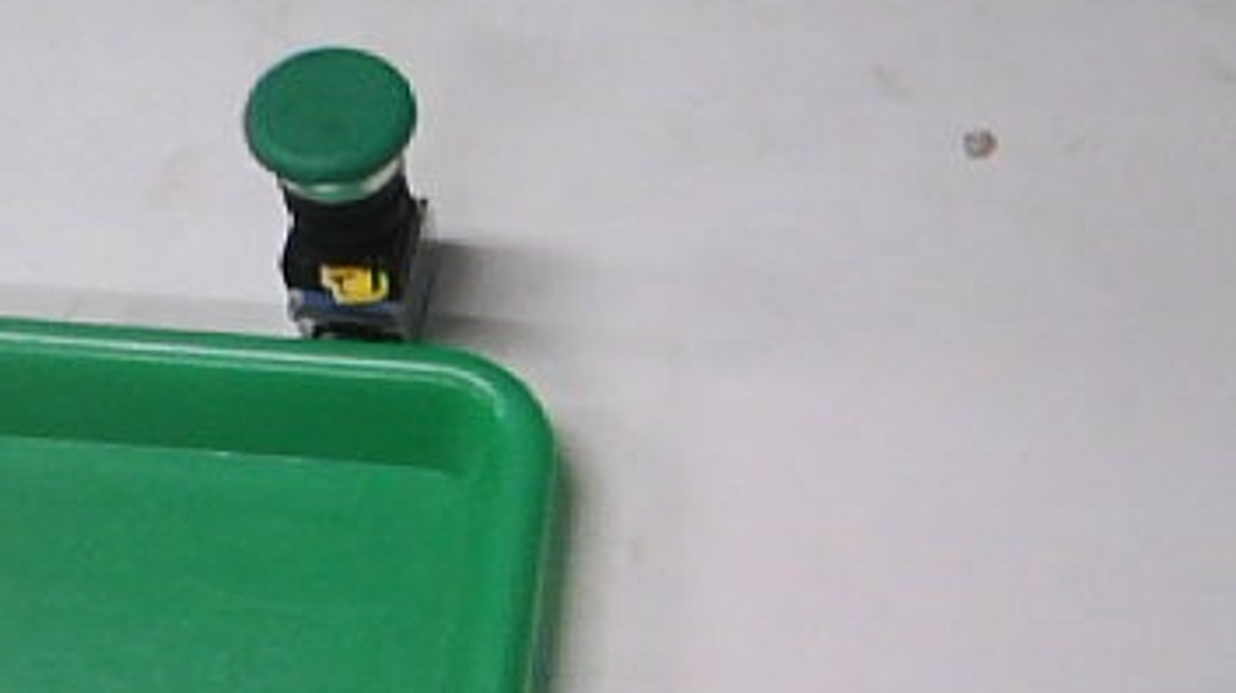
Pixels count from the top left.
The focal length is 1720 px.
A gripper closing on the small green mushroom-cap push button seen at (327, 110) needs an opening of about 1.4 inches.
